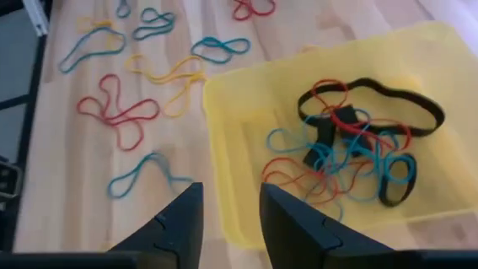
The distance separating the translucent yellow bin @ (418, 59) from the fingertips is 32.3 centimetres.
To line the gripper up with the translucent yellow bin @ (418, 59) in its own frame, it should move 22.4 centimetres right and 4.4 centimetres up.
